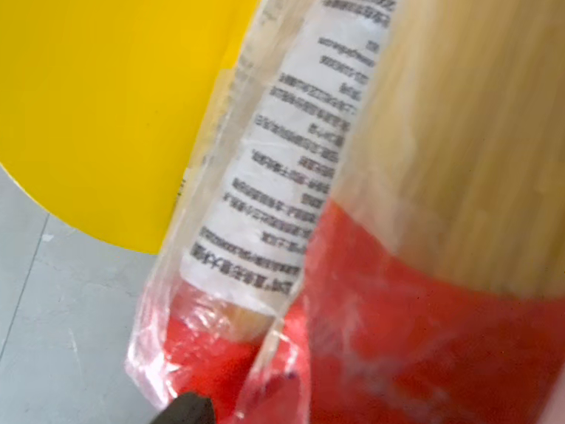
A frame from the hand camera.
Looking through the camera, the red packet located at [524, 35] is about 7.8 cm away.
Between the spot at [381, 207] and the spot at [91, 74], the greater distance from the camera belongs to the spot at [91, 74].
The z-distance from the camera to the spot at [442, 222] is 8.6 cm.
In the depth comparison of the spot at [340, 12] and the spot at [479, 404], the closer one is the spot at [479, 404].
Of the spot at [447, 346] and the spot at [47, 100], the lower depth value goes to the spot at [447, 346].
